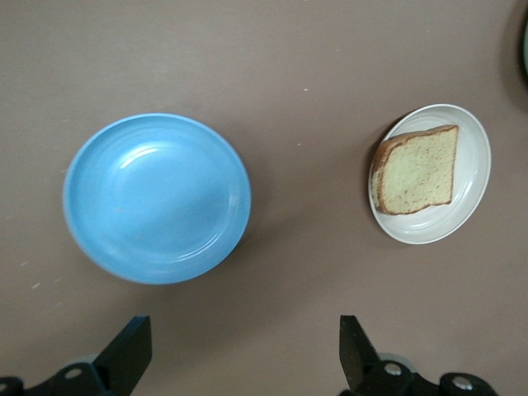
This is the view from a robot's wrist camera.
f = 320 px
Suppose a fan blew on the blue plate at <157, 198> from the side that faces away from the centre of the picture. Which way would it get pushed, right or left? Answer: Right
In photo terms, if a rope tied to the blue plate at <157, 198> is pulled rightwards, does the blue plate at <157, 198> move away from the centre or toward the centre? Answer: Toward the centre
